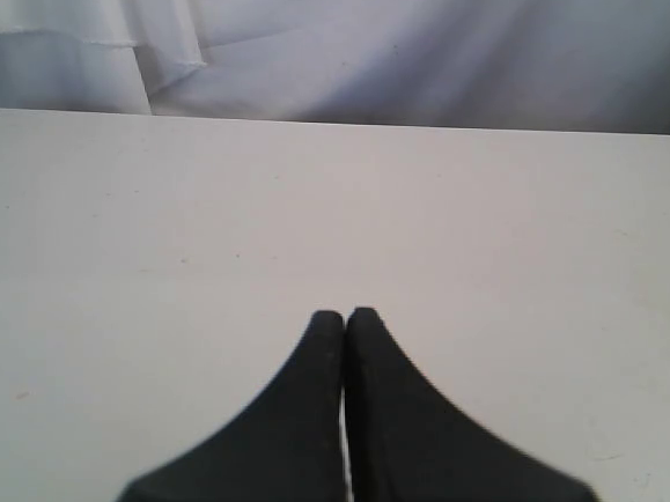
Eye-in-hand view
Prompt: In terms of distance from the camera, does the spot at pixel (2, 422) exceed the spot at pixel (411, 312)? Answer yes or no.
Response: No.

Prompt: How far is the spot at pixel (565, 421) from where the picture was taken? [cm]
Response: Maybe 33.2 centimetres.

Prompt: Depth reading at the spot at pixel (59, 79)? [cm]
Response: Roughly 78.7 centimetres from the viewpoint.

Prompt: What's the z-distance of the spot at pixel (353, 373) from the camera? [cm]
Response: 9.7 centimetres.

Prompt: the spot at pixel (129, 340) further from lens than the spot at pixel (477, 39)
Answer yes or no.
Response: No.

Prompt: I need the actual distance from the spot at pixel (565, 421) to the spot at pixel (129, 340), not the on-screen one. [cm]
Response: It's about 27.4 centimetres.

